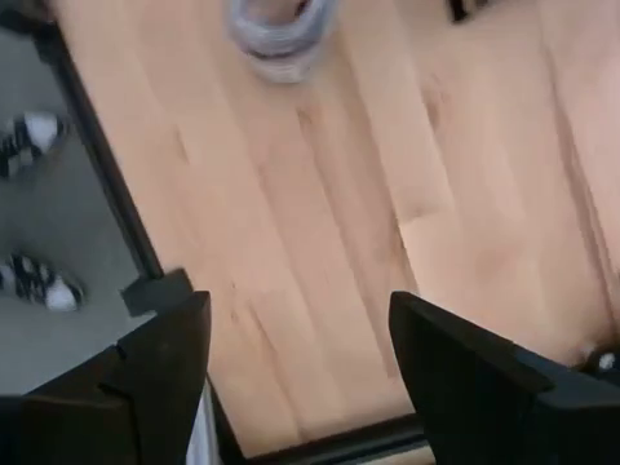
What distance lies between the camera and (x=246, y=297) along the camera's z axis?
351 mm

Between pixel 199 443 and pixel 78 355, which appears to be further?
pixel 78 355

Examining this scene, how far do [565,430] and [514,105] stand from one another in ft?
1.049

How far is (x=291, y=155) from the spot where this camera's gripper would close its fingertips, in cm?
23.5

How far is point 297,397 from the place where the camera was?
14.55 inches

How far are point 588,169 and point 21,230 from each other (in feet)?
3.852

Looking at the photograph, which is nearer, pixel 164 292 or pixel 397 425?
pixel 164 292

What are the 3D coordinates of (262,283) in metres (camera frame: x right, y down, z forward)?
(-0.040, 0.043, 0.349)

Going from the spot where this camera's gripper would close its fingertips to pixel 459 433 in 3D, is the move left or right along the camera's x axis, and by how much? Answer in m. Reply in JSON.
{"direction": "right", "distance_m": 0.028}

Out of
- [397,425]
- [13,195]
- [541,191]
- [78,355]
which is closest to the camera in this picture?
[541,191]

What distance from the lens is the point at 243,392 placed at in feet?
1.204

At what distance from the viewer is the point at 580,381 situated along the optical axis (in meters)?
0.066

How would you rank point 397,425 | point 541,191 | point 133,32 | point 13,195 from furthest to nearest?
point 13,195 → point 397,425 → point 541,191 → point 133,32

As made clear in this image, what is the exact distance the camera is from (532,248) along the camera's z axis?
1.145 ft

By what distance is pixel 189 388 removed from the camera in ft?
0.273

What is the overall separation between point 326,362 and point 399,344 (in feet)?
0.902

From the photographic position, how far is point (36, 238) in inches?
40.04

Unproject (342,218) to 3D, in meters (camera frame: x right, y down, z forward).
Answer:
(0.025, -0.011, 0.340)

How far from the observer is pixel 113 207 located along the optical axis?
333 millimetres

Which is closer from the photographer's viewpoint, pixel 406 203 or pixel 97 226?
pixel 406 203

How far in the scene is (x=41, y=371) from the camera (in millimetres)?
1101

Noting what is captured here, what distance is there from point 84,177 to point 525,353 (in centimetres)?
109.9

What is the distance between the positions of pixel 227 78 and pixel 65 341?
1.068 meters

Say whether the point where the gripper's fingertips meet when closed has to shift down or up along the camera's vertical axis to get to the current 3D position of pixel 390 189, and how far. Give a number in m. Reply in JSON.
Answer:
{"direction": "up", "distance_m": 0.053}

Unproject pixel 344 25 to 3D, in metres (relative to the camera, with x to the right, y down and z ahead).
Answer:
(0.024, -0.153, 0.313)

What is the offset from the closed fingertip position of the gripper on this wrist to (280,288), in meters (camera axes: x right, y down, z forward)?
(-0.024, 0.028, 0.241)
